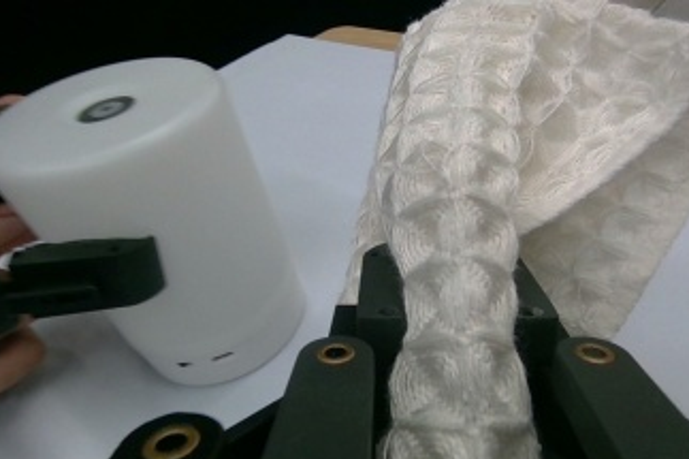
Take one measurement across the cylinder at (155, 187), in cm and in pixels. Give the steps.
True size ≈ 14.0 cm
Edges: (63, 81), (288, 341)
Size in the image = √((288 − 63)² + (341 − 81)²) = 344 px
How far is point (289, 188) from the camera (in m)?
0.329
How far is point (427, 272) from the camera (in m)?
0.077
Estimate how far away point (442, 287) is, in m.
0.074
